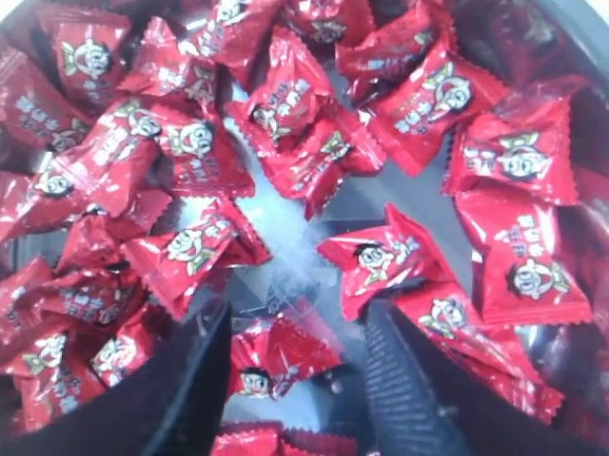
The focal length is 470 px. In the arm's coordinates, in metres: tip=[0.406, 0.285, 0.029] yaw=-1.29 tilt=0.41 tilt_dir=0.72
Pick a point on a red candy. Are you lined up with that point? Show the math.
Red candy: pixel (377, 258)
Spot straight below the gripper: (320, 303)
Gap right in the image: about 0.020 m
Gap up in the image: about 0.017 m
Image right, in the arm's axes = (cos(yaw), sin(yaw)) = (cos(-1.29), sin(-1.29)) = (0.277, -0.961)
Image up, in the arm's axes = (-sin(yaw), cos(yaw)) = (0.961, 0.277)
Move = gap right * image right + gap up * image up = 0.020 * (0.277, -0.961) + 0.017 * (0.961, 0.277) = (0.022, -0.015) m
Target = tip + move = (0.406, 0.285) + (0.022, -0.015) = (0.428, 0.270) m
Length of the move = sqrt(0.022^2 + (-0.015)^2) = 0.027 m
Lined up (within 0.02 m)? 0.027 >= 0.02, so no
